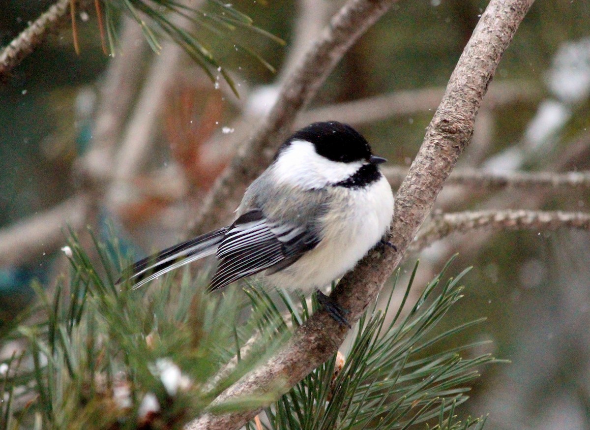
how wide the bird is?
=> 7 cm
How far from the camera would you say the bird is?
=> 32 cm
